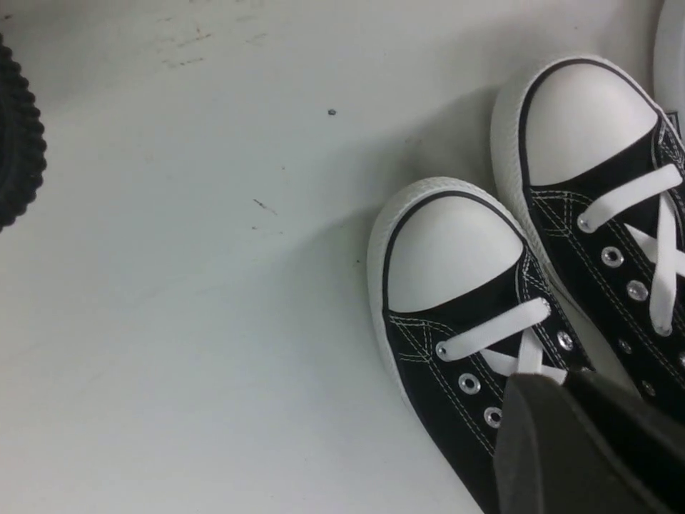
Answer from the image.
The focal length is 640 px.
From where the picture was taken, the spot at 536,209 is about 324 mm away.
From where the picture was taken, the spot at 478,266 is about 301 mm away.
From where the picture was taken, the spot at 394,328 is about 315 mm away.
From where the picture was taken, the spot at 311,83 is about 350 mm away.
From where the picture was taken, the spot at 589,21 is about 366 mm away.
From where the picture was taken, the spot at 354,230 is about 354 mm away.
